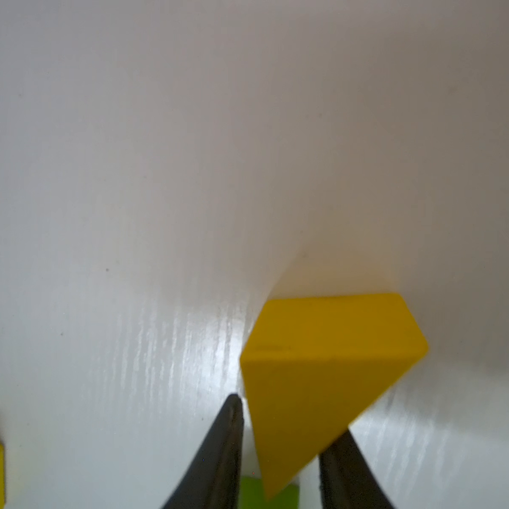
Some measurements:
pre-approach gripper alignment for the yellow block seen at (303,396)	0.7 cm to the right, then 2.7 cm up
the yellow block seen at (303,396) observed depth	6.9 cm
